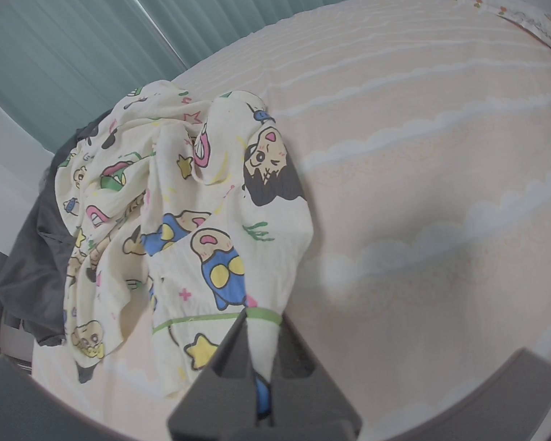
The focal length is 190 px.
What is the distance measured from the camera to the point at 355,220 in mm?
99

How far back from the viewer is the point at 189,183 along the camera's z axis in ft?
0.42

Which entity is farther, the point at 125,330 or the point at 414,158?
the point at 125,330

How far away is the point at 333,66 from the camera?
185mm

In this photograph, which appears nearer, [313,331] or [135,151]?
[313,331]

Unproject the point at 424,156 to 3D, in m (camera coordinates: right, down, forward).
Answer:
(0.093, -0.037, 0.095)

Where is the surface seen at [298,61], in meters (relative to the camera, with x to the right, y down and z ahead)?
(0.040, -0.239, 0.228)

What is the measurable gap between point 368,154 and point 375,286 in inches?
3.21

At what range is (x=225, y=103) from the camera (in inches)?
4.15

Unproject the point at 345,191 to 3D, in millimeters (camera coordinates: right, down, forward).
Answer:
(42, -17, 108)

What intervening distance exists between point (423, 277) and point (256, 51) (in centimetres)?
54.6

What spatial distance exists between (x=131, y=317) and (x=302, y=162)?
19.0 cm

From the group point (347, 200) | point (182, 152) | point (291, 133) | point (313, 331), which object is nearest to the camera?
point (313, 331)

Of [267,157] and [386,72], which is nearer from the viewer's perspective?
[267,157]

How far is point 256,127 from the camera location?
0.10 m

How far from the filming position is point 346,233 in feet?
0.32

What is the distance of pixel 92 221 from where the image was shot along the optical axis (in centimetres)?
12.9

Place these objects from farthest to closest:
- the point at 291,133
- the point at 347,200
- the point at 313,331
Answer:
1. the point at 291,133
2. the point at 347,200
3. the point at 313,331

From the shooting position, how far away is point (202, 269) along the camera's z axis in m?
0.10

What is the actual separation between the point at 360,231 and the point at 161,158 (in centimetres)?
14.2

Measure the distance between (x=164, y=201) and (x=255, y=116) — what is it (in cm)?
8.1

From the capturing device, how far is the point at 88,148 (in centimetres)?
13.5

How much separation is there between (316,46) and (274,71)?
0.10 metres
